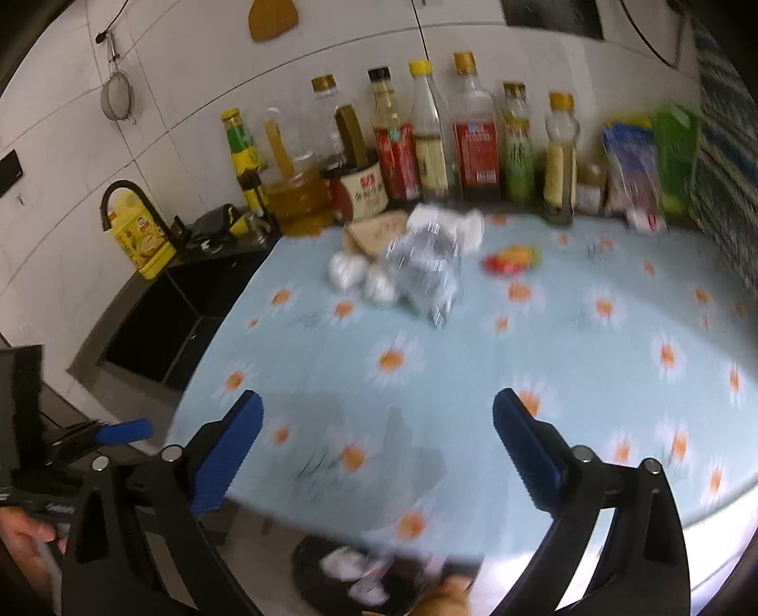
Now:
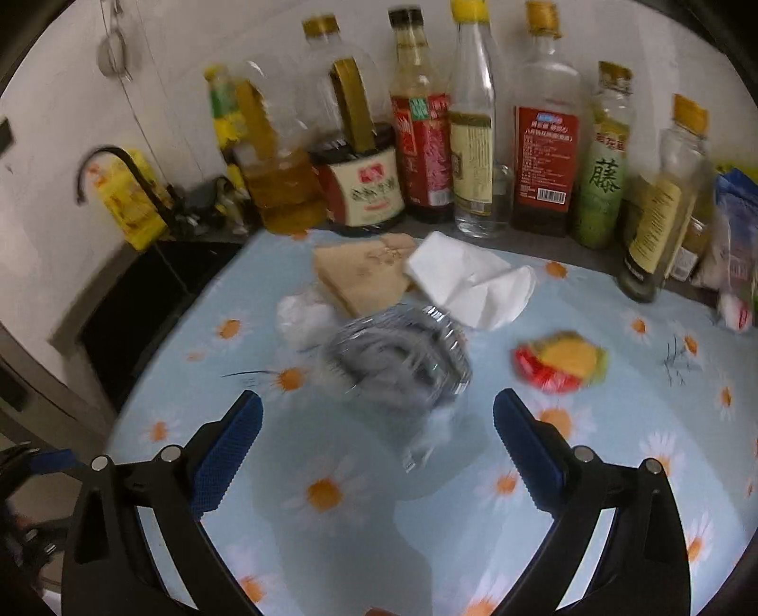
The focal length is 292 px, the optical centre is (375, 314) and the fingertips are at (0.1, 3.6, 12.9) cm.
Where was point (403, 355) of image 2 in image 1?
[425, 241]
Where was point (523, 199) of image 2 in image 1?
[468, 183]
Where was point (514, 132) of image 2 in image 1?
[455, 141]
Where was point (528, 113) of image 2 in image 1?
[462, 127]
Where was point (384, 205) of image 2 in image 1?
[377, 202]
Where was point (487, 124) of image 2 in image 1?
[438, 138]
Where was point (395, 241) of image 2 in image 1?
[394, 215]
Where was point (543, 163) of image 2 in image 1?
[476, 157]
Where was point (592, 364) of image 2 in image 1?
[529, 253]
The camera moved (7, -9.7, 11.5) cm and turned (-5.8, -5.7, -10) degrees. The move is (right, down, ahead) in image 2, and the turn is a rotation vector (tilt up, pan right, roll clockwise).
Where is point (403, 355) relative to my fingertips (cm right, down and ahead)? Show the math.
Match in image 1: (425, 241)
Lens distortion: small
With the camera's turn undone = (425, 241) rotated by (5.8, 5.7, 10) degrees = (473, 220)
Disparity in y = 220 - 355 = -135 px
Pixels from centre = 220 - 314 = -94 px
Depth = (focal length * move down - pixels from centre * move ahead) / disparity = (292 * (-9.7) - (-94) * 11.5) / (-135) = (-2832.4 - (-1081)) / (-135) = -1751.4 / (-135) = 13.0 cm
Right of the camera = (x - centre x) * depth / focal length = (403 - 375) * 13.0 / 292 = 1.2 cm
Down from the camera = (y - centre y) * depth / focal length = (355 - 314) * 13.0 / 292 = 1.8 cm
From the fingertips = (right, down, depth) - fingertips = (1.2, 1.8, 13.0) - (0.1, 3.6, 12.9) = (1.1, -1.8, 0.1) cm
Between the fingers? maybe
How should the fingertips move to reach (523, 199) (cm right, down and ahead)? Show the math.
Match in image 1: (468, 183)
Lens distortion: too large to triangulate
Depth ~ 25.6 cm
Right of the camera ~ 15.2 cm
Down from the camera ~ -11.8 cm
From the fingertips = (right, down, depth) - fingertips = (15.2, -11.8, 25.6) - (0.1, 3.6, 12.9) = (15.1, -15.4, 12.7) cm
Between the fingers? no
